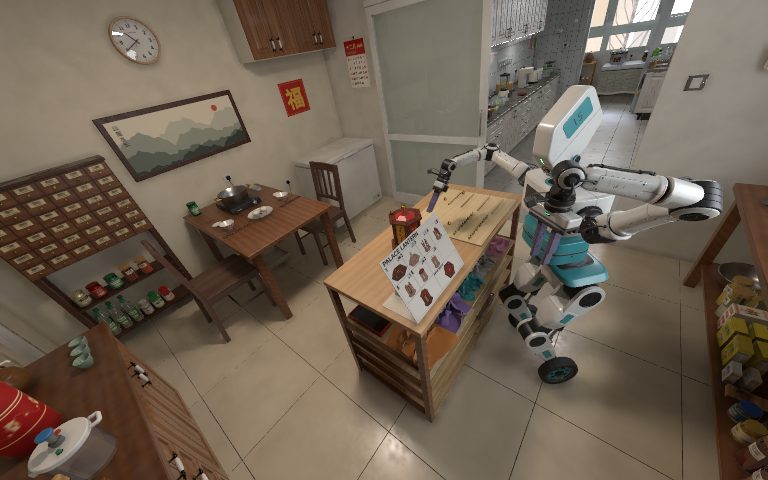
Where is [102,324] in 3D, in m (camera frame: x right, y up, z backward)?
(-1.487, -0.446, -1.454)

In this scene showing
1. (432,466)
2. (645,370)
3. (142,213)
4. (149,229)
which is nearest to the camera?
(432,466)

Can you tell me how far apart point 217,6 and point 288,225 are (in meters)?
2.111

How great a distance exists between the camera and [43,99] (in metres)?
1.861

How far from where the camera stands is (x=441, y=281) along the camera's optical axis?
124.1 cm

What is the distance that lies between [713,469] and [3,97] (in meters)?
4.379

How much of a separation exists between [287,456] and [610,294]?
8.011ft

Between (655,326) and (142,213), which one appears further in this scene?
(142,213)

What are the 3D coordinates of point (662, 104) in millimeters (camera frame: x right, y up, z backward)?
(1856, 903, -1834)

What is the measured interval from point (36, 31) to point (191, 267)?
1960mm

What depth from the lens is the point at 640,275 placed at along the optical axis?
7.113 ft

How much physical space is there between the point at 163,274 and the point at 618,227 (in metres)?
3.405

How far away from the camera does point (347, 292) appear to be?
1333 millimetres

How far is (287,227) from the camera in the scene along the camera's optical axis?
214.7 cm

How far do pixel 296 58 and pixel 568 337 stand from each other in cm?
372.7

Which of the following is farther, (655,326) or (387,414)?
(655,326)

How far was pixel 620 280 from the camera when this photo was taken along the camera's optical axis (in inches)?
85.02

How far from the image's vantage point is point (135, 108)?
7.267ft

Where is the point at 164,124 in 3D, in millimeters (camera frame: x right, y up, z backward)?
(-1883, 991, -2361)

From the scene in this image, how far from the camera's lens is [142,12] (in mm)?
2108

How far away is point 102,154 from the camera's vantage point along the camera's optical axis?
7.022 ft

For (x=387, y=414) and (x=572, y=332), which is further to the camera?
(x=572, y=332)

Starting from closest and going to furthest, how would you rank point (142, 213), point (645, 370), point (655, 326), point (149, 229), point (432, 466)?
point (432, 466) < point (645, 370) < point (655, 326) < point (142, 213) < point (149, 229)
